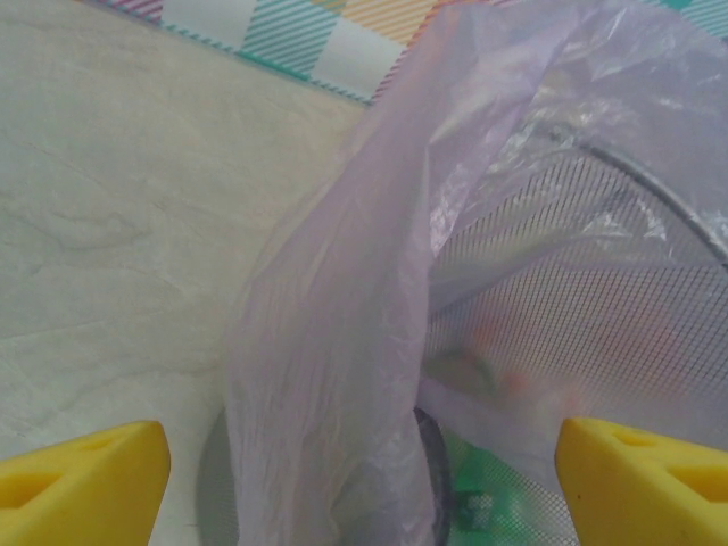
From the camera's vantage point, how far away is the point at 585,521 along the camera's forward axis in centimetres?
8.3

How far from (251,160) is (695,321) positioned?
38.5 centimetres

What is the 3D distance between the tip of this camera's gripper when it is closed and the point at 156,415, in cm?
27.7

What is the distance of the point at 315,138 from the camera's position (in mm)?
507

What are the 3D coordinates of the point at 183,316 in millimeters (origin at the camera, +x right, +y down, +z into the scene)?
(-139, 34, 357)

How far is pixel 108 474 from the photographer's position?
0.072 m

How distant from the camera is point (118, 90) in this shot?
410 mm

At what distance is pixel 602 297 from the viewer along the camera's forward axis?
237 mm

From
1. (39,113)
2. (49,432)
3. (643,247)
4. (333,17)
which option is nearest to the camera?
(643,247)

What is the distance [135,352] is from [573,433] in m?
0.320

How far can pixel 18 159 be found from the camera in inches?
13.53

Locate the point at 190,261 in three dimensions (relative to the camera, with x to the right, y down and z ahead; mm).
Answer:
(-142, -11, 378)

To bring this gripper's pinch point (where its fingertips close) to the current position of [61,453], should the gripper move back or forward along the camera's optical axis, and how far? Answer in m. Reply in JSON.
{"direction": "back", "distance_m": 0.018}

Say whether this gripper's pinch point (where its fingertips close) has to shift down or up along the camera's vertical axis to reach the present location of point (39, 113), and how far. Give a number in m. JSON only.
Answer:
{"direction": "up", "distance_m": 0.169}

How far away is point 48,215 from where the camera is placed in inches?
13.31

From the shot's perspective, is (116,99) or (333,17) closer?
(116,99)

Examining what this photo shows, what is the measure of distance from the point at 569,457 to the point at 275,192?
0.399 meters

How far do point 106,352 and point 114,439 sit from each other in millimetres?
278

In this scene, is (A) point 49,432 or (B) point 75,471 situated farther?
(A) point 49,432

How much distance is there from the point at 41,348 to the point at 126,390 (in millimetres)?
62

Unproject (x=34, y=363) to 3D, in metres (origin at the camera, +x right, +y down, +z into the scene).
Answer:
(-0.217, 0.060, 0.297)

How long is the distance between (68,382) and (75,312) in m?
0.051

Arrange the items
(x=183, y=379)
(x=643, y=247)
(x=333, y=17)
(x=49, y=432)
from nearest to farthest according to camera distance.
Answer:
(x=643, y=247)
(x=49, y=432)
(x=183, y=379)
(x=333, y=17)

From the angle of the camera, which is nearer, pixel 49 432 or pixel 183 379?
pixel 49 432

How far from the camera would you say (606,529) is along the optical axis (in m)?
0.076

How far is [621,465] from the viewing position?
7.2 centimetres

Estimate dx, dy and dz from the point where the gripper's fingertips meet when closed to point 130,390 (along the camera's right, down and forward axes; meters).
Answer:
(-0.163, 0.048, 0.225)
